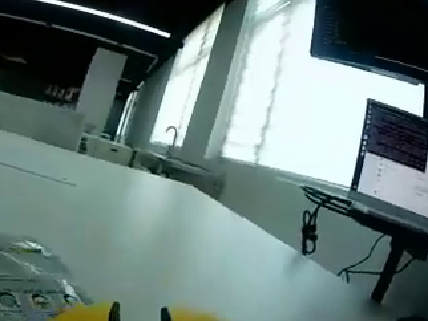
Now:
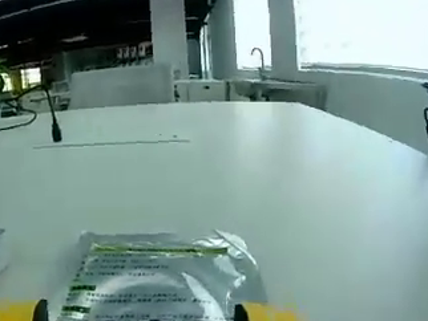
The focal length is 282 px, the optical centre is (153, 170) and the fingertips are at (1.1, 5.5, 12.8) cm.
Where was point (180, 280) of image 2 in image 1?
[9, 269]
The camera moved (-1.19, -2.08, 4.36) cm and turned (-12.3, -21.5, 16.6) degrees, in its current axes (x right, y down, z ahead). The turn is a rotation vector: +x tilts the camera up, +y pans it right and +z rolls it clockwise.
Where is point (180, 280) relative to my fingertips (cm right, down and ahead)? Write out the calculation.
Match in image 1: (9, 269)
Lens distortion: too large to triangulate
Estimated depth ~ 14.7 cm
Right of the camera ~ 1.5 cm
Down from the camera ~ 6.1 cm
From the fingertips = (right, down, depth) - fingertips = (1.5, 6.1, 14.7) - (1.1, 5.5, 12.8) = (0.4, 0.6, 1.9) cm
Is that point where the fingertips would close? no
